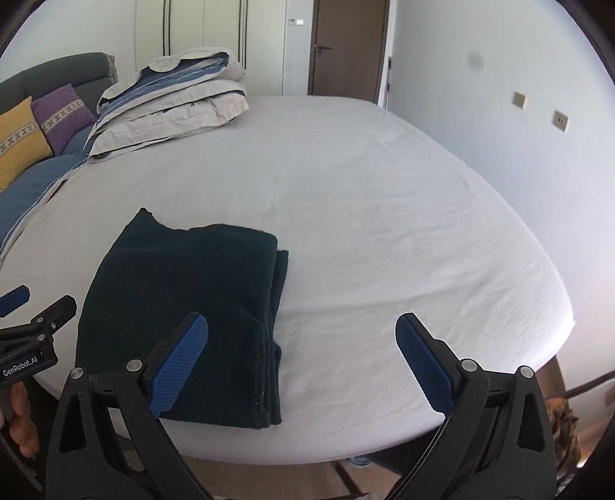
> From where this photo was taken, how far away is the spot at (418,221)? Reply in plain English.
The camera is separated from the spot at (418,221) by 45.2 cm.
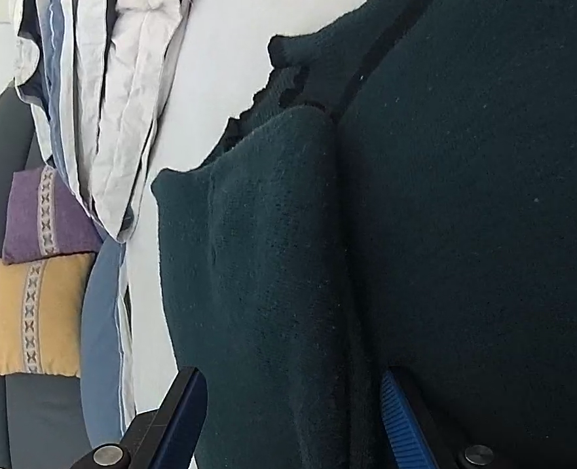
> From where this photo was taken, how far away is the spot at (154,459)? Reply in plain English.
The camera is separated from the spot at (154,459) by 7.4 cm.
